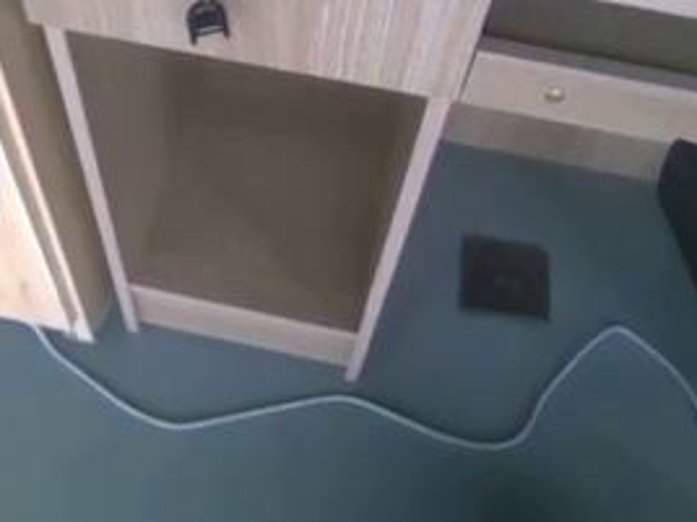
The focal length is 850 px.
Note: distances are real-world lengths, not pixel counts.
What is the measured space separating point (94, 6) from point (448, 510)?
0.744 meters

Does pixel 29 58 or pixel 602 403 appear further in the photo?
pixel 602 403

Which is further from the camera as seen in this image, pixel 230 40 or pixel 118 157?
pixel 118 157

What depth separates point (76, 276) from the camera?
0.926 meters

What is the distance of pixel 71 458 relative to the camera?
102.2cm

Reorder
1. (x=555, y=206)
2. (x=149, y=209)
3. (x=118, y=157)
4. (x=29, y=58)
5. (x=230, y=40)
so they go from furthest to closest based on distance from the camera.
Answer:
1. (x=555, y=206)
2. (x=149, y=209)
3. (x=118, y=157)
4. (x=29, y=58)
5. (x=230, y=40)

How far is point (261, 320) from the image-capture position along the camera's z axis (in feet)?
3.310

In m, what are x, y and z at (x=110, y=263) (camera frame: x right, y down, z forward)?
(-0.262, 0.005, 0.925)

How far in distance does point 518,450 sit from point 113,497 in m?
0.495

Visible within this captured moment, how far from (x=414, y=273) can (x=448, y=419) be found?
20.0 cm

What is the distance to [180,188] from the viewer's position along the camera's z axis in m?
1.047

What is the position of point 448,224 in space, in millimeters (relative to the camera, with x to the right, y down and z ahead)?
(137, -49, 1223)

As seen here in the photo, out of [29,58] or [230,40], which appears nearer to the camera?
[230,40]

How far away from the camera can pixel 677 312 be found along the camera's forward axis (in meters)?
1.203

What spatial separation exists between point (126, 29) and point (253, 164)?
0.520 metres

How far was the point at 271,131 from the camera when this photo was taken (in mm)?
1104

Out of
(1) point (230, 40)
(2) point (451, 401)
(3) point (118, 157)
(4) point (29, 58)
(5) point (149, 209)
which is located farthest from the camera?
(2) point (451, 401)

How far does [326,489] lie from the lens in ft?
3.425

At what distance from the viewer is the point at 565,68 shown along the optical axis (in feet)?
1.786

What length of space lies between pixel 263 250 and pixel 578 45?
549mm

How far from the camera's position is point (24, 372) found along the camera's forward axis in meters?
1.062

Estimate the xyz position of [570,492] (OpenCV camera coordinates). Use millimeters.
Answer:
(262, 277, 1081)

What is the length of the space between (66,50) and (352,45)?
22.5 centimetres
